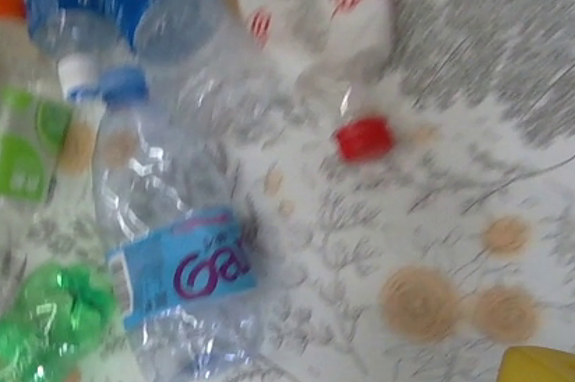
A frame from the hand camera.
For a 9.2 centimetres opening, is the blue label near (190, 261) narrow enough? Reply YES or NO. YES.
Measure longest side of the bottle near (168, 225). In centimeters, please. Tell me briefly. Physically, the bottle near (168, 225) is about 19.1 centimetres in length.
